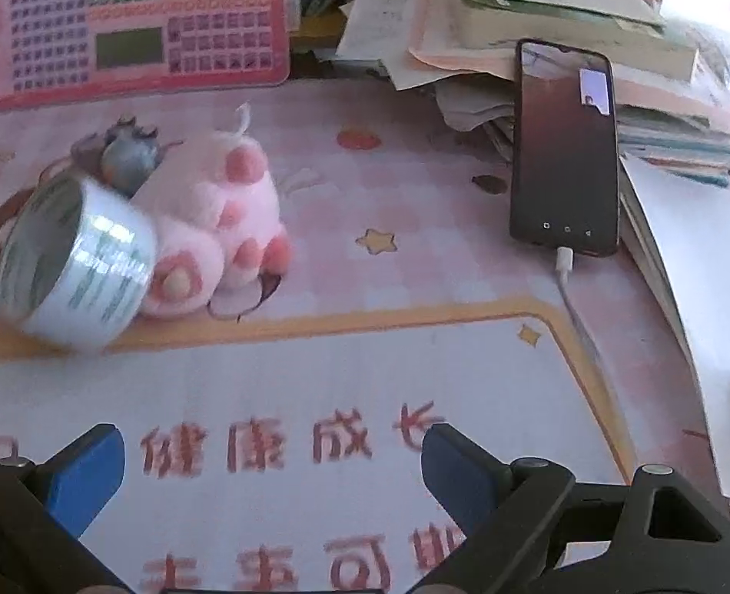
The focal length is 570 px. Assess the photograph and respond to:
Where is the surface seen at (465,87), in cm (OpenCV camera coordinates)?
(8.2, -16.1, 42.2)

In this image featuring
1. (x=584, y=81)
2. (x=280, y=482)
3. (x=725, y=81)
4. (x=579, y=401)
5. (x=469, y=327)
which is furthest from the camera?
(x=725, y=81)

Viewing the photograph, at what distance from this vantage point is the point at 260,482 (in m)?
0.230

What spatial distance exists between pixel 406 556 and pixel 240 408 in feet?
0.333

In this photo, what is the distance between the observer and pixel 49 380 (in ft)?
0.832

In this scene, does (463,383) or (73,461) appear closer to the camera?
(73,461)

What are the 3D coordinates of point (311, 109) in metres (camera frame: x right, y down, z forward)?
(-0.045, -0.170, 0.501)

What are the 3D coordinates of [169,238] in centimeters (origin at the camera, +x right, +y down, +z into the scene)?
(-9.4, -2.9, 26.4)

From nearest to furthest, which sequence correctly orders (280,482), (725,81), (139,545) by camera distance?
(139,545)
(280,482)
(725,81)

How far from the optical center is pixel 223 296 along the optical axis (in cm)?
31.0

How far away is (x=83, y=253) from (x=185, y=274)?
59mm

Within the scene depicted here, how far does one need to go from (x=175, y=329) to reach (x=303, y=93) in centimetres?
32.1

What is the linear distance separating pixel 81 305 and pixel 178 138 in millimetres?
258

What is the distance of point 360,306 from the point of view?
1.032 feet

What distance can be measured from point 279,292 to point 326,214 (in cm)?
8.2

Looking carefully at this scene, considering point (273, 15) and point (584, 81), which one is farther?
point (273, 15)

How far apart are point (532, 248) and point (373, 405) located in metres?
0.171

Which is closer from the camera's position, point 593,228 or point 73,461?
point 73,461

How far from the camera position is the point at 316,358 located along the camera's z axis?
0.284m

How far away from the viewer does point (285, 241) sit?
12.53 inches

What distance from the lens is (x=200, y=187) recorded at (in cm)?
27.2

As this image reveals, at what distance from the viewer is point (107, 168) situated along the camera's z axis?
360 millimetres

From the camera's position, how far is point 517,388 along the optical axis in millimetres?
282
